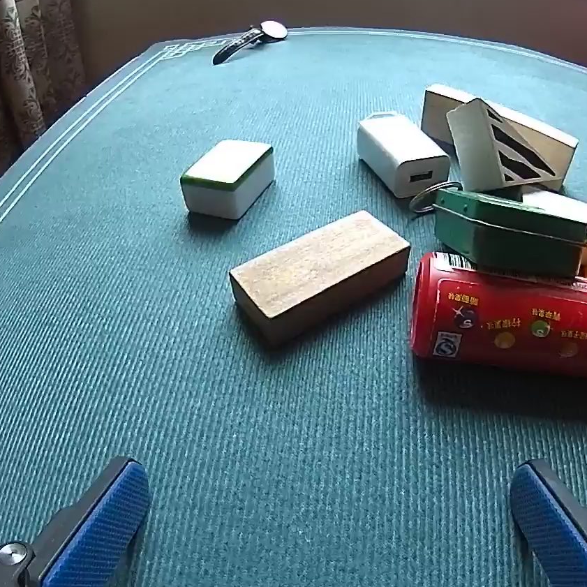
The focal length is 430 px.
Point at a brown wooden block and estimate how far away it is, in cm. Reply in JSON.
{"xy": [290, 288], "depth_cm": 13.5}
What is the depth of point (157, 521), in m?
0.102
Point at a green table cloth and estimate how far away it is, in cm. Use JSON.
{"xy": [328, 575], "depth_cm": 9.5}
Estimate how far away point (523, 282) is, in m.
0.115
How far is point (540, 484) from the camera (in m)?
0.091
